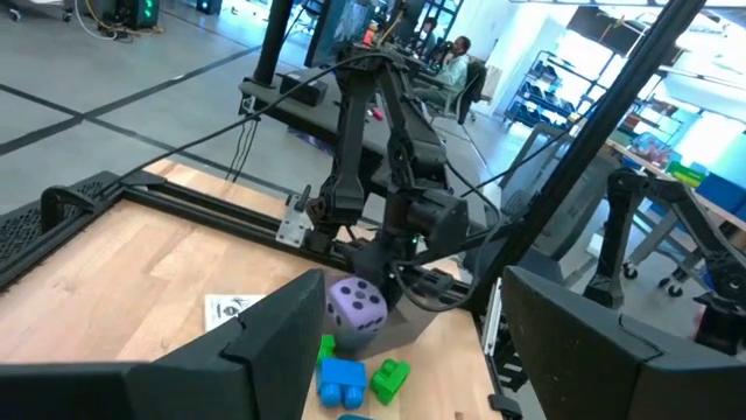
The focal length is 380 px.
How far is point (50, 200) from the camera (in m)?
0.584
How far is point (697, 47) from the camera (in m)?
4.307
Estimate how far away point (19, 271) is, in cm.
46.8
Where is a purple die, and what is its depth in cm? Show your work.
Position in the image: (356, 303)
Endpoints: (347, 279), (367, 341)
Size in the image = sqrt((367 - 347)^2 + (341 - 279)^2) = 65 px
True size: about 9.8 cm
Depth = focal length * true size / size in the image = 380 * 9.8 / 65 = 57.3 cm
